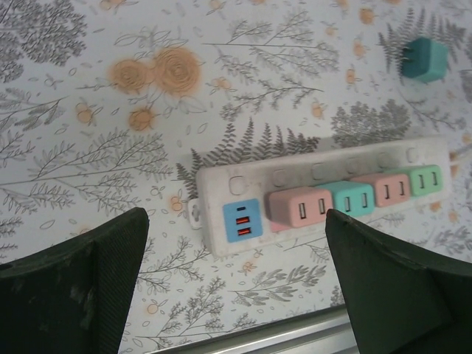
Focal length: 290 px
**Question:** A crop window is centered on the green cube plug near <426, 179>. To re-center it on the blue USB module near <242, 220>, which way should it slide, right or left?
1: left
2: right
**Answer:** 1

**Question:** If the teal cube plug near <350, 199> were pushed toward the left edge of the photo, would it get horizontally farther from the green cube plug near <426, 179>?
1: yes
2: no
**Answer:** 1

**Question:** Is the teal cube plug near <350, 199> in the direction the gripper goes when it moves right in the camera image?
1: yes
2: no
**Answer:** 1

